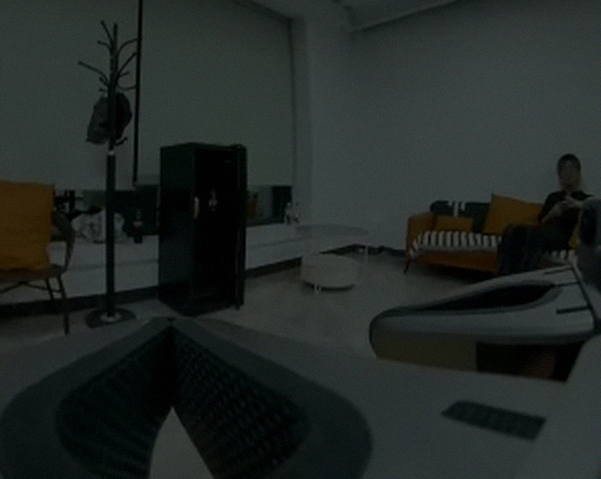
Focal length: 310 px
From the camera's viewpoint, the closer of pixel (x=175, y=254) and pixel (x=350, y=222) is pixel (x=175, y=254).
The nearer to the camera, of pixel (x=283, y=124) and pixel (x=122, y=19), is pixel (x=122, y=19).
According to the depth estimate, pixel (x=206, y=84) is 2.16 m from the camera.
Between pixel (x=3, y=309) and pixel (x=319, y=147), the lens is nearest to pixel (x=3, y=309).
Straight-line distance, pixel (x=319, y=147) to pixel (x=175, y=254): 1.94 m.
